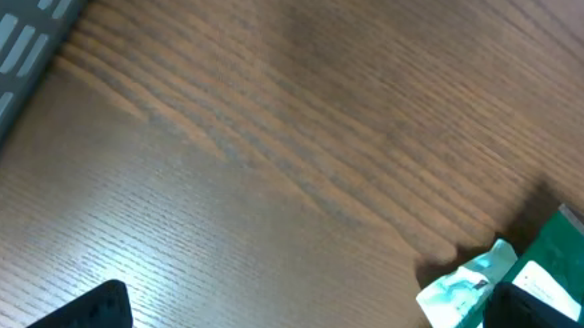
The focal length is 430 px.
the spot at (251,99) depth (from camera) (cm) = 30
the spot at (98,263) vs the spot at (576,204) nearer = spot at (98,263)
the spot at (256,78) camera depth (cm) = 30
